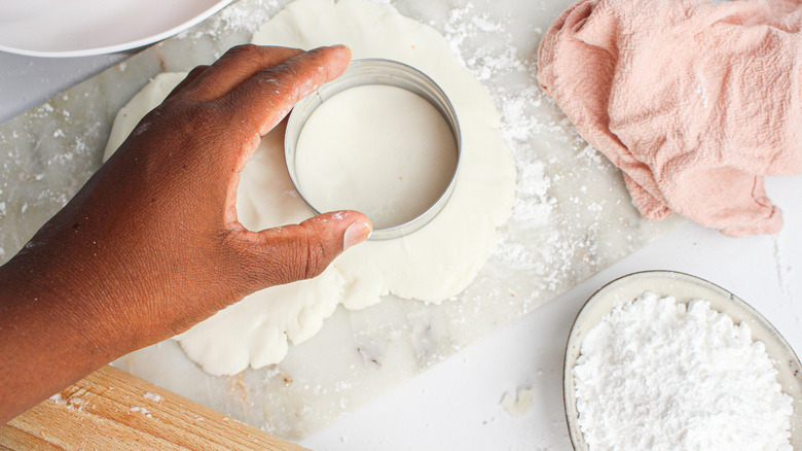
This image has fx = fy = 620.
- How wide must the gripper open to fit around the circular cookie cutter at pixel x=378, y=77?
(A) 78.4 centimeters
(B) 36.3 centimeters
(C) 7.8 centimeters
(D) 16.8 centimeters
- C
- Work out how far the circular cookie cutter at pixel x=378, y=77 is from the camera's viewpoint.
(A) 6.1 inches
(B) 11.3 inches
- B
